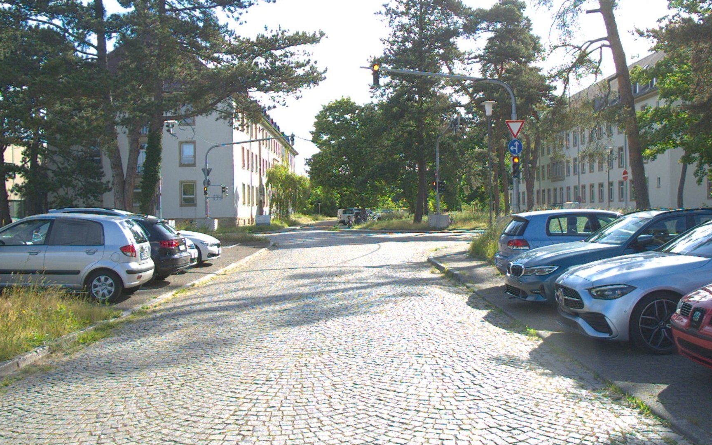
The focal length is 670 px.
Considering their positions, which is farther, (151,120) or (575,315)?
(151,120)

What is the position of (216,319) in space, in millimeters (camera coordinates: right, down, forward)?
(-2022, 1336, 9714)

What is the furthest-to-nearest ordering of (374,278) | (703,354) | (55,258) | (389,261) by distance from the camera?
(389,261), (374,278), (55,258), (703,354)

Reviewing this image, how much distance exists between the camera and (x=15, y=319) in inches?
344

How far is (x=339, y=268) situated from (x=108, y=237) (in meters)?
7.29

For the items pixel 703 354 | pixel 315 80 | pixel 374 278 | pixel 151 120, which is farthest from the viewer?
pixel 315 80

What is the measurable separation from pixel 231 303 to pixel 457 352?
5.29 meters

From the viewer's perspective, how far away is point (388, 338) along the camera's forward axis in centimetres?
791

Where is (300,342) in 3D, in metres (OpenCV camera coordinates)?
(-0.65, 1.33, 7.78)

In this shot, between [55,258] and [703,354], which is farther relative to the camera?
[55,258]

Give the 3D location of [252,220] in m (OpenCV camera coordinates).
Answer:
(-10.88, -0.24, 70.26)

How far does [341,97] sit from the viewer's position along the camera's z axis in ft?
231

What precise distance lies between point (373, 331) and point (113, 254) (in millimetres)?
5611

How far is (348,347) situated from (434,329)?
1.64 m

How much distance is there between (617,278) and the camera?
24.0ft

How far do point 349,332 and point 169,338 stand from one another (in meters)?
2.27

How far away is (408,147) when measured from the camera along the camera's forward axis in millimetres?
53914

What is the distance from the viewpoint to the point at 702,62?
15.0 metres

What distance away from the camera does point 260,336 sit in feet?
26.8

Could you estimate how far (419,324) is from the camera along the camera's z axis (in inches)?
352

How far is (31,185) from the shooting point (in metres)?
52.1

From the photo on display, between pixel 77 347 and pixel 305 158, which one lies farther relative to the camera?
pixel 305 158

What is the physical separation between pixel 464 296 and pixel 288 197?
68.3m
